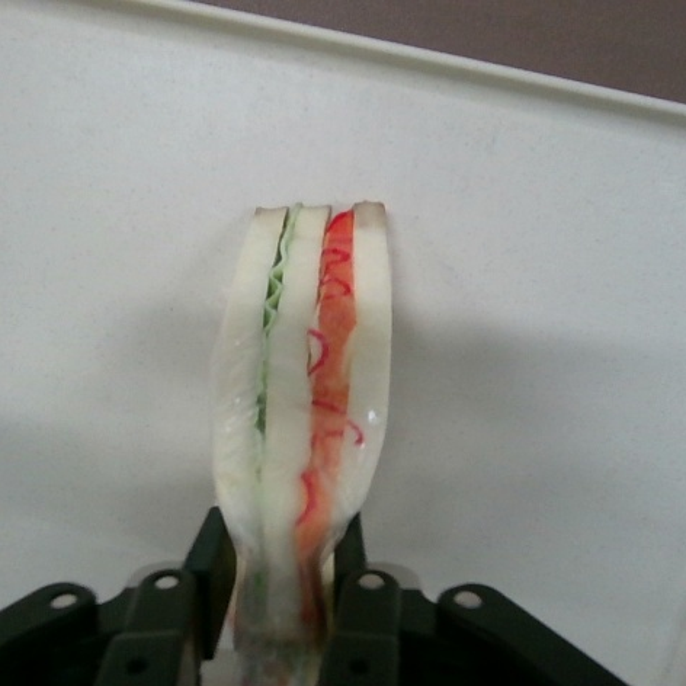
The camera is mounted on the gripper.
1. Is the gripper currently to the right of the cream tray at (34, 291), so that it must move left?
Yes
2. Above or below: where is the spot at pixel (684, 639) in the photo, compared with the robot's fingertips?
Below
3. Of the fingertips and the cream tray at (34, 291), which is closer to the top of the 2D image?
The cream tray at (34, 291)
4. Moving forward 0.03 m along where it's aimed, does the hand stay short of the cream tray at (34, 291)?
Yes
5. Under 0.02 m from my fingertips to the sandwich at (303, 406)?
No
